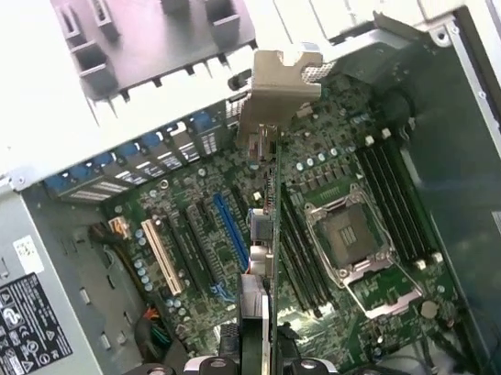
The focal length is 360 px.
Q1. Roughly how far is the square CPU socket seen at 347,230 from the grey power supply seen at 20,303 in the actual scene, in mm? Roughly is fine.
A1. 317 mm

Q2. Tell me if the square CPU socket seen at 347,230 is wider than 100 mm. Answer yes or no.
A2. No

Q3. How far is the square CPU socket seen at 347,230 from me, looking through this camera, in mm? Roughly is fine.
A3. 403 mm

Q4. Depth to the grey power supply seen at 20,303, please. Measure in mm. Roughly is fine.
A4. 252 mm

